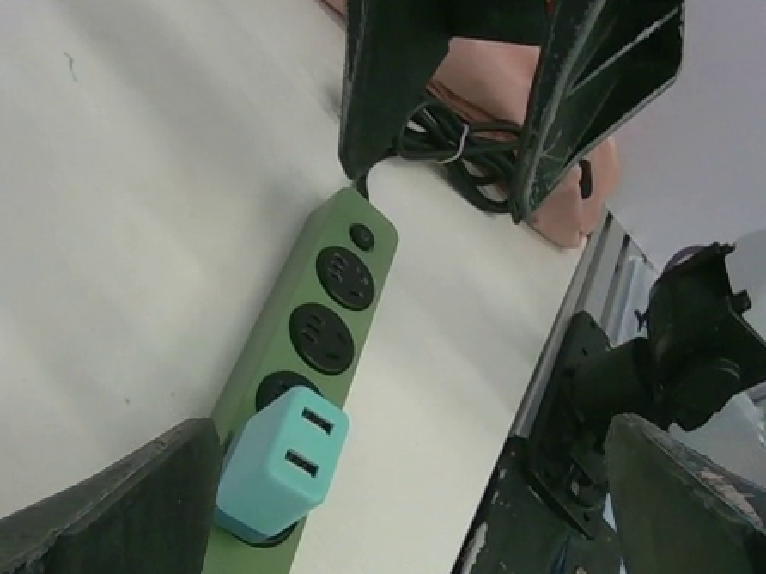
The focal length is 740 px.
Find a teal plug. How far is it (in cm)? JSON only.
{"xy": [280, 459], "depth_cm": 23.8}
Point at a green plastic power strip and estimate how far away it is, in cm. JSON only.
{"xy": [347, 239], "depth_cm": 39.5}
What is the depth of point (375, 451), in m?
0.380
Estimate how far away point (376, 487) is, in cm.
36.9
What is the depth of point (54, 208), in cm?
31.1
